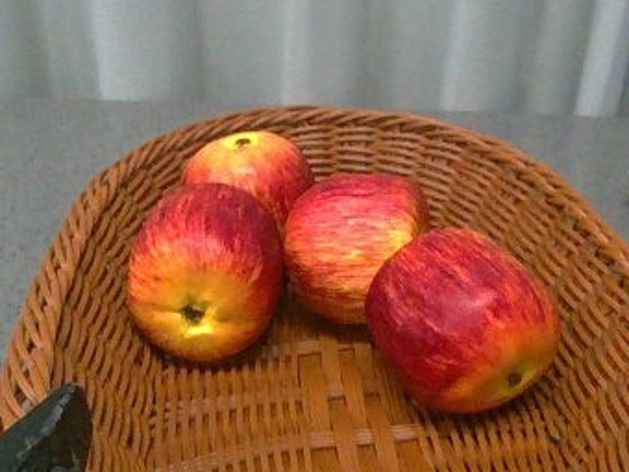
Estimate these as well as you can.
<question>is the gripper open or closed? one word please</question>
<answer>open</answer>
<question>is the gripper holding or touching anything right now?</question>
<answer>no, it doesn't look like it's holding anything.</answer>
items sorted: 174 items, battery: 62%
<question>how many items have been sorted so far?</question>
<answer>174 items have been sorted so far.</answer>
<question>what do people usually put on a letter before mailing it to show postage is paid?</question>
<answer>a stamp</answer>
<question>Distance of point <504, 71> from the lens in m? Leave out the unit.</question>
<answer>0.662</answer>
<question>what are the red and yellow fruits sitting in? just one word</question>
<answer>basket</answer>
